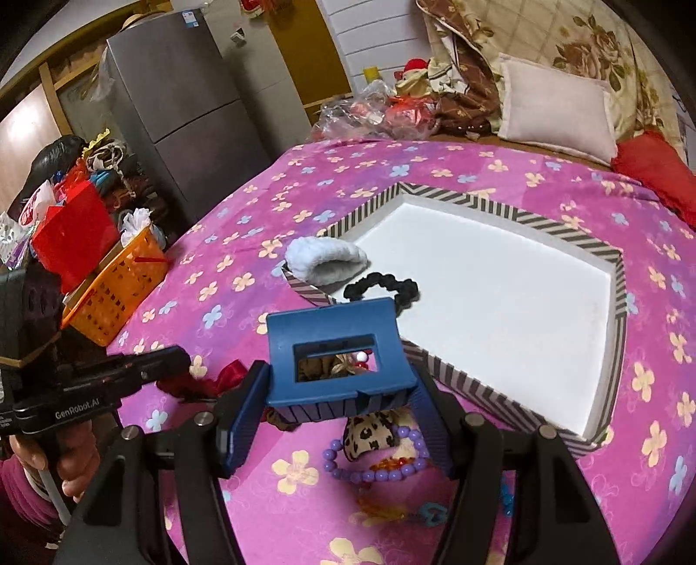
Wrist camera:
- The surface at [410, 138] vs the black scrunchie: is the first one nearer the camera? Write 1 for yes and 0 for no.
= 0
- At which pixel can you see the orange basket, and how far away, in m?
= [113, 291], 0.415 m
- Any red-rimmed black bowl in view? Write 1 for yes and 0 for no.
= 0
- Find the grey fridge and give the pixel.
= [187, 109]
- Locate the white fluffy scrunchie with one point.
= [324, 261]
